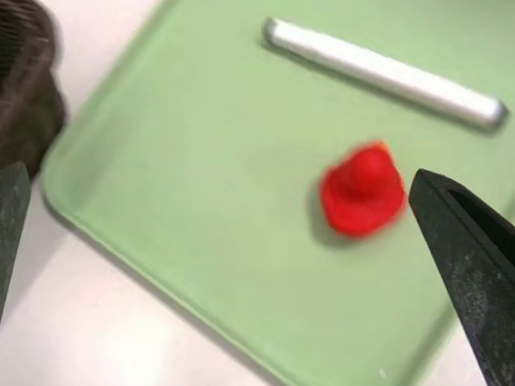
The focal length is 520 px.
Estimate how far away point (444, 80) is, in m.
0.289
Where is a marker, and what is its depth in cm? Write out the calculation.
Location: (423, 87)
Edge pixels: (263, 28), (505, 119)
Apparent size = sqrt((505 - 263)**2 + (119 - 28)**2) = 259 px
True size ~ 15.2 cm
Depth = focal length * true size / apparent size = 520 * 15.2 / 259 = 30.5 cm
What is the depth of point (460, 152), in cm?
28.9
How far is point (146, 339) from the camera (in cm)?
31.5
